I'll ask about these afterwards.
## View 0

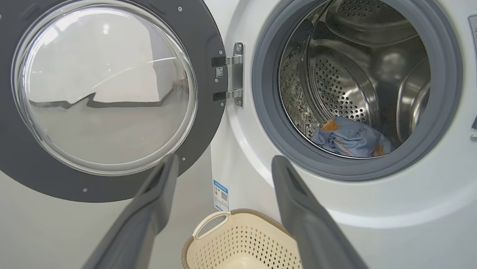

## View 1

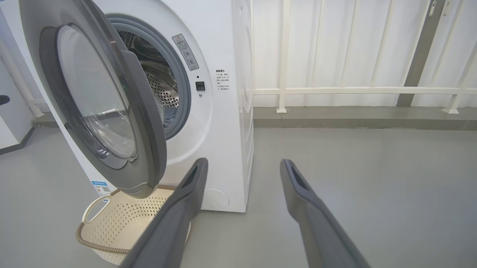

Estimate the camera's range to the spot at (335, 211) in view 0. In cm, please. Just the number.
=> 44.8
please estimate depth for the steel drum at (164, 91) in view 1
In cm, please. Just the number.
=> 74.8
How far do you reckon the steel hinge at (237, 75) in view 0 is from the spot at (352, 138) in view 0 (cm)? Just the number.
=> 28.7
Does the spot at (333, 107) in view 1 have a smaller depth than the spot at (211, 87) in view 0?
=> no
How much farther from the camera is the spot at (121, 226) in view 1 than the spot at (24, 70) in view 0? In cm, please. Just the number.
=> 30.4
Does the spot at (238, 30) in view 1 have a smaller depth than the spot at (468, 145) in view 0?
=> no
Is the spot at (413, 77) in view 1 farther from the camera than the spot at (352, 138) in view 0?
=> yes
